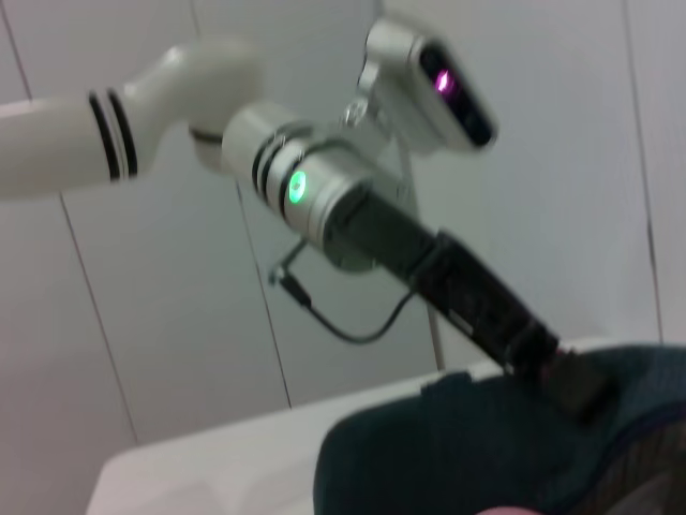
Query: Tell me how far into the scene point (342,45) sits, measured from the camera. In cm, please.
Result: About 129.7cm.
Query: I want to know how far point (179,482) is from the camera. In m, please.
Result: About 0.647m.
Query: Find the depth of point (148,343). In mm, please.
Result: 1423mm.
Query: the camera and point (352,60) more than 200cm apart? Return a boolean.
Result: False
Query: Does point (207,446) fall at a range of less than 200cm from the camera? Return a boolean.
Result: True
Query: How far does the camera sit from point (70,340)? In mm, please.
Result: 1406mm or so.
